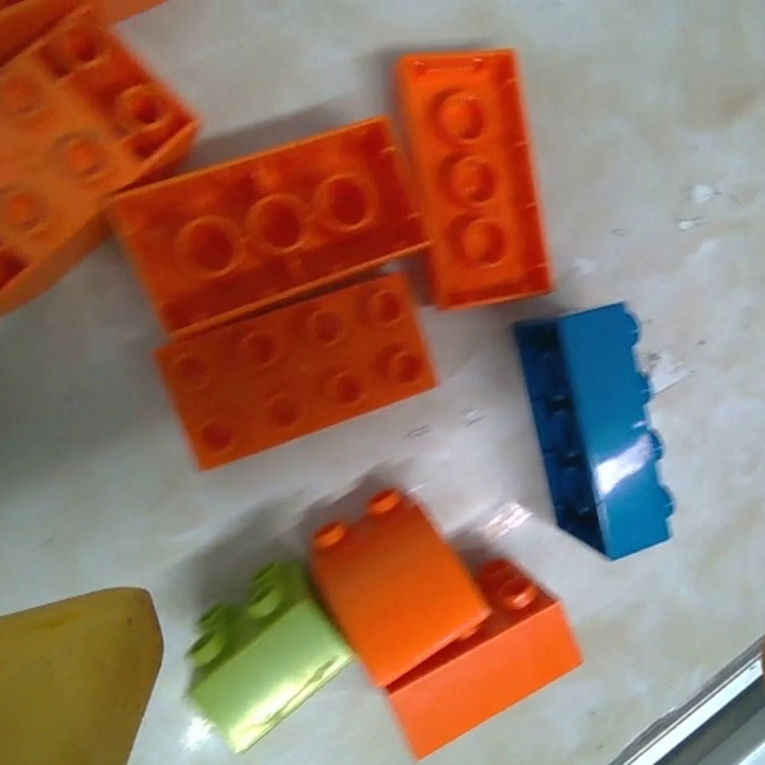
(1) If the arm swaps the places of the lime green lego seen at (267,654) and the blue lego seen at (595,424), which way does the lime green lego seen at (267,654) travel in the image, right or left?
Solution: right
(2) Which side of the lime green lego seen at (267,654) is the midpoint between the blue lego seen at (595,424) and the lime green lego seen at (267,654), right or left?
Solution: right
